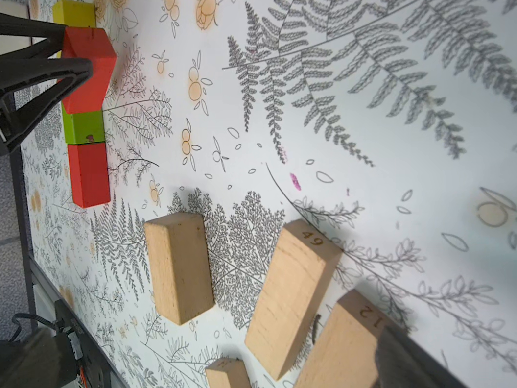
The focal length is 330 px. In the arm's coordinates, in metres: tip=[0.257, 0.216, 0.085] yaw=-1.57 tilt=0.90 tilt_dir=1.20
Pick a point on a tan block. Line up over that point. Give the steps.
Tan block: at (306, 255)
Going straight down, the gripper lands at: (338, 266)
Error right in the image ≈ -0.011 m
Error up in the image ≈ 0.003 m
Image right, in the arm's axes = (cos(yaw), sin(yaw)) = (cos(-1.57), sin(-1.57)) = (0.001, -1.000)
Image up, in the arm's axes = (-sin(yaw), cos(yaw)) = (1.000, 0.001)
Move = error right · image right + error up · image up = -0.011 · (0.001, -1.000) + 0.003 · (1.000, 0.001) = (0.003, 0.011) m
Target = tip + move = (0.257, 0.216) + (0.003, 0.011) = (0.260, 0.227) m
Distance to move = √(0.003² + 0.011²) = 0.011 m
Lined up before the move (within 0.02 m)? 0.011 < 0.02, so yes
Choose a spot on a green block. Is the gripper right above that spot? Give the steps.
Green block: at (84, 131)
Going straight down, the gripper lands at: (338, 266)
Error right in the image ≈ -0.252 m
Error up in the image ≈ 0.034 m
Image right, in the arm's axes = (cos(yaw), sin(yaw)) = (cos(-1.57), sin(-1.57)) = (0.001, -1.000)
Image up, in the arm's axes = (-sin(yaw), cos(yaw)) = (1.000, 0.001)
Move = error right · image right + error up · image up = -0.252 · (0.001, -1.000) + 0.034 · (1.000, 0.001) = (0.034, 0.252) m
Target = tip + move = (0.257, 0.216) + (0.034, 0.252) = (0.291, 0.468) m
Distance to move = √(0.034² + 0.252²) = 0.254 m
Lined up (within 0.02 m)? 0.254 ≥ 0.02, so no
